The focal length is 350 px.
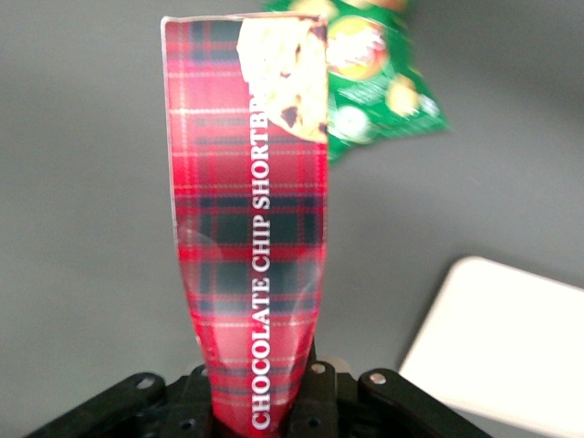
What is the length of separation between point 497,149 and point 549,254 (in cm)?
18.5

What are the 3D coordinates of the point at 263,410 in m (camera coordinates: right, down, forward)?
(-0.008, 0.049, 0.093)

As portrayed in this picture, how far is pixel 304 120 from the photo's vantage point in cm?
8.8

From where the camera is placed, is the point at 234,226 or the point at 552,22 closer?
the point at 234,226

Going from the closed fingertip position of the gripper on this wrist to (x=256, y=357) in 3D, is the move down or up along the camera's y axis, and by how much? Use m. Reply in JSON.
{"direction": "up", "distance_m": 0.017}

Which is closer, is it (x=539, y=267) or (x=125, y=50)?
(x=125, y=50)

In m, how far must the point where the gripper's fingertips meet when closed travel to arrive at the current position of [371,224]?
0.385

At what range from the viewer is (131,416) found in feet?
0.329

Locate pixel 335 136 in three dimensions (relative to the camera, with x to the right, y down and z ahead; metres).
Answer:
(0.052, -0.112, 0.453)

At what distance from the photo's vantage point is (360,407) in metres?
0.104

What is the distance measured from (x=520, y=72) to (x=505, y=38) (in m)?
0.047

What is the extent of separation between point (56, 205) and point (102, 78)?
0.211 m

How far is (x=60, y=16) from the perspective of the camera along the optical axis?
0.459m

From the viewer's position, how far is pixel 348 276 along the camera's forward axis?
1.815 feet

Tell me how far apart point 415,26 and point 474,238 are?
0.304 metres

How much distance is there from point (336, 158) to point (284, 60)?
0.414m

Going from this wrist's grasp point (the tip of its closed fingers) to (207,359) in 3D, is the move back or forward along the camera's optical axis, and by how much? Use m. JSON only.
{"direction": "back", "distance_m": 0.070}

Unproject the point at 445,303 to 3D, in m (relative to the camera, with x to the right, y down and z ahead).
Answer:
(0.239, 0.126, 0.558)

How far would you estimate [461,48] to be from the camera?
1.453 feet

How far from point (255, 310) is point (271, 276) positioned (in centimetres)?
1.0

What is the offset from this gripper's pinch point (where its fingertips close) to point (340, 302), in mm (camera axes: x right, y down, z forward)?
(86, 74, 405)

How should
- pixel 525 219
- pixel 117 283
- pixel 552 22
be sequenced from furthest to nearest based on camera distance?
pixel 117 283, pixel 525 219, pixel 552 22

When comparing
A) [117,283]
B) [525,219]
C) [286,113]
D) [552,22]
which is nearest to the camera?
[286,113]

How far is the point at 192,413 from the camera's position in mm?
89

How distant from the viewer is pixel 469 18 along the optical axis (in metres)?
0.432

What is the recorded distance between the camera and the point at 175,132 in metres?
0.087

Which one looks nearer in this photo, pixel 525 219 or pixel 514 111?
pixel 514 111
